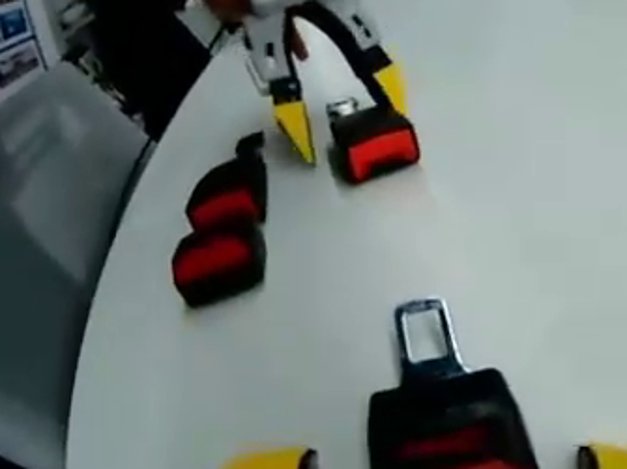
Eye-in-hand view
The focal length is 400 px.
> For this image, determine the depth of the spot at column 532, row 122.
Its depth is about 25.9 cm.
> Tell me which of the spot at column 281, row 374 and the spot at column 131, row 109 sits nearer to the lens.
The spot at column 281, row 374, it seems.
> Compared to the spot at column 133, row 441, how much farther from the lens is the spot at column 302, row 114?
My estimate is 11.1 cm.
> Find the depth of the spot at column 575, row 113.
25.6 cm, roughly.
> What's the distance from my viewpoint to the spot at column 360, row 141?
23.9 cm, roughly.
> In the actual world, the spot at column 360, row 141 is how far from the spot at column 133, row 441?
Around 21.1 cm.
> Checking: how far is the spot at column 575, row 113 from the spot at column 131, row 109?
Roughly 142.3 cm in a straight line.
